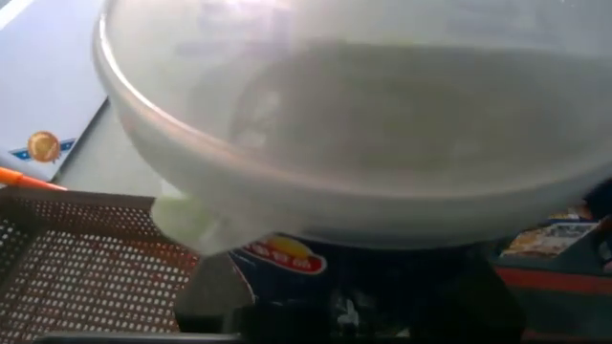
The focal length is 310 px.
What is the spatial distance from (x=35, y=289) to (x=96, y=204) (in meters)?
0.152

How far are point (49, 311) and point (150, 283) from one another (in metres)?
0.138

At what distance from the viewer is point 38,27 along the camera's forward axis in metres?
1.212

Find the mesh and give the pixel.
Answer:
(76,258)

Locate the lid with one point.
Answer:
(354,124)

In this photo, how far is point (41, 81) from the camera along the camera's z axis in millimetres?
1220

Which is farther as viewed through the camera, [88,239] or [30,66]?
[30,66]

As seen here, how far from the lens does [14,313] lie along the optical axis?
42.5 cm

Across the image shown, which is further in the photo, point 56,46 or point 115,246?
point 56,46

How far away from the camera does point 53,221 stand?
17.97 inches

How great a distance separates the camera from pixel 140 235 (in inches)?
17.80

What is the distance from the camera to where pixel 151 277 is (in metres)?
0.436

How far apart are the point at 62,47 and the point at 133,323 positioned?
1375mm

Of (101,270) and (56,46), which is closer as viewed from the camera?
(101,270)

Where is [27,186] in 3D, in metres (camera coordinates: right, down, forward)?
(-0.391, 0.014, 0.445)

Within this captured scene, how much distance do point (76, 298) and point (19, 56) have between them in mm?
1179

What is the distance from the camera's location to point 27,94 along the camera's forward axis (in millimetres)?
1175

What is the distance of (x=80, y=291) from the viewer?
1.426 ft

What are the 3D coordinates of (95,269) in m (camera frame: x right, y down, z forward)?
(-0.297, 0.131, 0.447)
